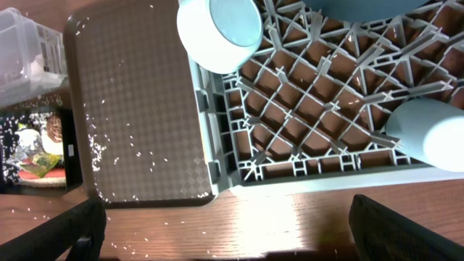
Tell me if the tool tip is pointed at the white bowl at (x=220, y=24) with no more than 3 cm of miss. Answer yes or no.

No.

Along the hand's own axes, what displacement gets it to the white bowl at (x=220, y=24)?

Left 1.3 cm, up 6.9 cm, forward 23.4 cm.

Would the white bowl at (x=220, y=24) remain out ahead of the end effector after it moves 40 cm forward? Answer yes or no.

No.

